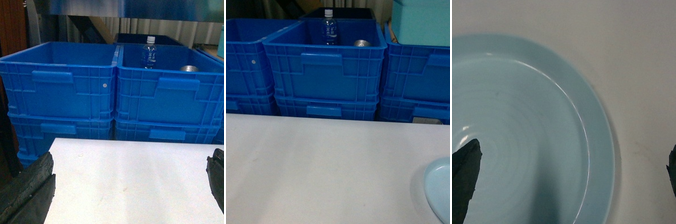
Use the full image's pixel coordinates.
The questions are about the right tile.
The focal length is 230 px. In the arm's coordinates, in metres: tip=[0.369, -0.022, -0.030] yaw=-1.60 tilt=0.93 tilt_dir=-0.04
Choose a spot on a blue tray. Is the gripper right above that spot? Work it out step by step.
Blue tray: pixel (499, 131)
Going straight down, the gripper lands at: (565, 164)
Error right in the image: about -0.048 m
Error up in the image: about 0.023 m
Image right, in the arm's axes = (cos(yaw), sin(yaw)) = (cos(-1.60), sin(-1.60)) = (-0.029, -1.000)
Image up, in the arm's axes = (-sin(yaw), cos(yaw)) = (1.000, -0.029)
Move = error right * image right + error up * image up = -0.048 * (-0.029, -1.000) + 0.023 * (1.000, -0.029) = (0.024, 0.047) m
Target = tip + move = (0.369, -0.022) + (0.024, 0.047) = (0.393, 0.025) m
Distance to move = sqrt(0.024^2 + 0.047^2) = 0.053 m
Lined up (within 0.02 m)? 0.053 >= 0.02, so no
